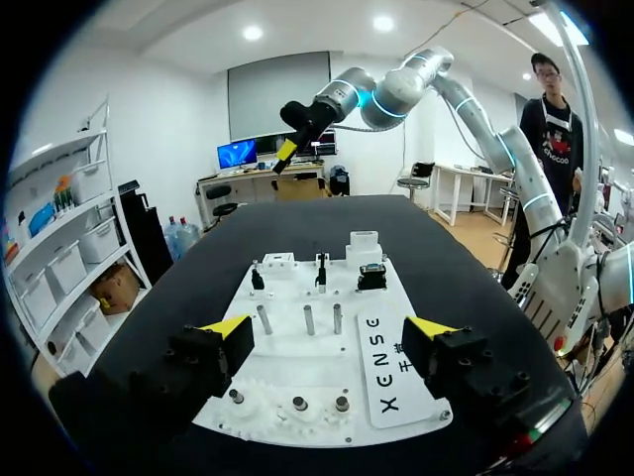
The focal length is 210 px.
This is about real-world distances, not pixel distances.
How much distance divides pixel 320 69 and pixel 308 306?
3331mm

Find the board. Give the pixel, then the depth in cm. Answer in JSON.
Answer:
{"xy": [297, 366], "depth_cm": 18.3}

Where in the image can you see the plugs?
(320, 274)

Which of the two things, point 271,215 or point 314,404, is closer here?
point 314,404

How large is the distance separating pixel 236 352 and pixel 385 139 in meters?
3.06

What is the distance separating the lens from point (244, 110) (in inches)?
103.29

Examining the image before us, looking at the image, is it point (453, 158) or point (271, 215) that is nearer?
point (271, 215)

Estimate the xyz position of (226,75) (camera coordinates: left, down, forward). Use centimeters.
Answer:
(171.1, -283.8, 239.7)

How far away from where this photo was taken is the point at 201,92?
1.98 m

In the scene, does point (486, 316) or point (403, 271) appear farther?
point (403, 271)

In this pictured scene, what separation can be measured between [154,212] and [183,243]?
44.7 cm

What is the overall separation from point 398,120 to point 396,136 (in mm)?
2591

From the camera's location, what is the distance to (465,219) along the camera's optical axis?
8.559 feet

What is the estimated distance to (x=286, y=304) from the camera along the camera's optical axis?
0.27 m

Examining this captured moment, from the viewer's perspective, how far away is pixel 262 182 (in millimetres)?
2654

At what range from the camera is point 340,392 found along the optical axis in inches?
5.89

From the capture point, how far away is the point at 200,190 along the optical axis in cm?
228.0

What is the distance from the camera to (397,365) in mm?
172

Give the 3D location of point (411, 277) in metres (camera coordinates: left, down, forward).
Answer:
(-0.138, 0.056, 0.317)
